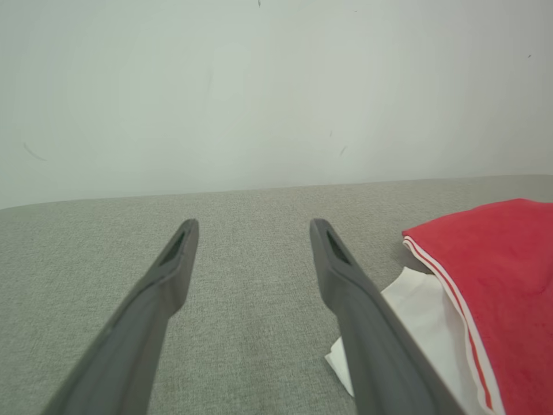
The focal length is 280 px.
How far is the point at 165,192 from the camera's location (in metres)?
0.510

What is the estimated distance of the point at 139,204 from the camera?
33.5cm

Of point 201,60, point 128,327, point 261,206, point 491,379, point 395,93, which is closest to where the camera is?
point 128,327

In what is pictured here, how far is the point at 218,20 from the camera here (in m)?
0.404

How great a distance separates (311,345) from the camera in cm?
18.3

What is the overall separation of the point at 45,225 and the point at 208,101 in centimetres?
29.8

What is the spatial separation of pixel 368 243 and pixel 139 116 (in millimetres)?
398

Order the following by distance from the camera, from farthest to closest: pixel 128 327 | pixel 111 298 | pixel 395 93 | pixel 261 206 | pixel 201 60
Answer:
pixel 395 93
pixel 201 60
pixel 261 206
pixel 111 298
pixel 128 327

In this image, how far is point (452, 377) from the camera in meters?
0.174

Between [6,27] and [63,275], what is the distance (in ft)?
1.288

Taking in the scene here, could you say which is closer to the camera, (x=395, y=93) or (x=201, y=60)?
(x=201, y=60)

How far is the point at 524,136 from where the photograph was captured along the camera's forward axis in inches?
25.56

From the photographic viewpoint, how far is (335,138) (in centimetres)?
54.5

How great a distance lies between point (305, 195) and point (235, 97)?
0.716ft

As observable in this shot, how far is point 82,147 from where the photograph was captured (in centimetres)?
43.8

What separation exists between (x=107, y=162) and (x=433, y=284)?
495 mm

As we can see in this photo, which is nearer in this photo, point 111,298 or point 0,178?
point 111,298

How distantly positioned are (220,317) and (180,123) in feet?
1.201

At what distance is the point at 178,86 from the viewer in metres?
0.433

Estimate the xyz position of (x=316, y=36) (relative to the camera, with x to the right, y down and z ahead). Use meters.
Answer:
(0.064, -0.278, 0.449)

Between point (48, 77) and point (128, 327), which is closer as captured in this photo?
point (128, 327)

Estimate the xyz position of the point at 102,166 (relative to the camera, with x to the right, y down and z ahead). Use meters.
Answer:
(-0.304, -0.072, 0.460)

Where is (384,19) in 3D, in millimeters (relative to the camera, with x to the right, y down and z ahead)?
(178, -311, 463)
